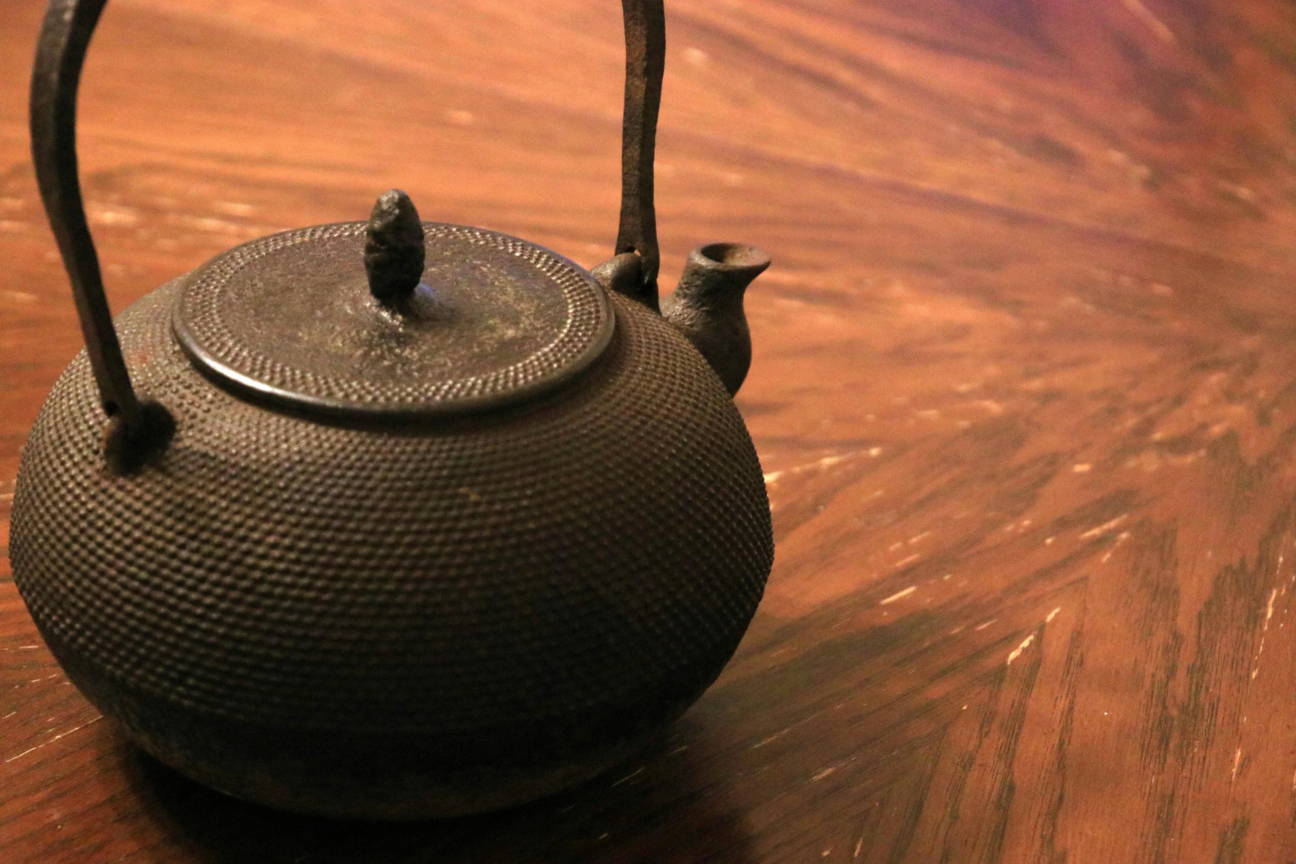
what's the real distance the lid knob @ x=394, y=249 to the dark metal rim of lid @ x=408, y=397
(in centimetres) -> 3.5
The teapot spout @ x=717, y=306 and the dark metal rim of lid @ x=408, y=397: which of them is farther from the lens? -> teapot spout
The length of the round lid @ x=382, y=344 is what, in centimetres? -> 9.6
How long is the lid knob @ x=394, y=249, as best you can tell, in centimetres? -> 2.5
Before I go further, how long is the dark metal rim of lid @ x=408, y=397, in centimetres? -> 9.2
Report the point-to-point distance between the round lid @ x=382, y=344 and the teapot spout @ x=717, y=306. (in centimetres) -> 11.0
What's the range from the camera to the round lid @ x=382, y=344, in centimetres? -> 44.7
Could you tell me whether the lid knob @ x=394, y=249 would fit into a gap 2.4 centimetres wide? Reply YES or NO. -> YES
